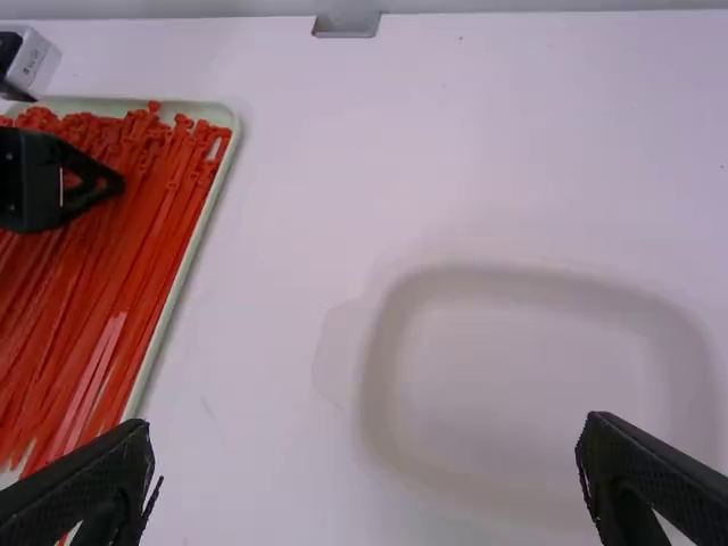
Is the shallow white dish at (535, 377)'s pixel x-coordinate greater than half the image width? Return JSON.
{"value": "yes"}
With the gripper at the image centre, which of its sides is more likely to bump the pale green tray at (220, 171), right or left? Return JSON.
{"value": "left"}
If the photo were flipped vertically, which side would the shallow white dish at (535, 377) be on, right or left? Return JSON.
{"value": "right"}
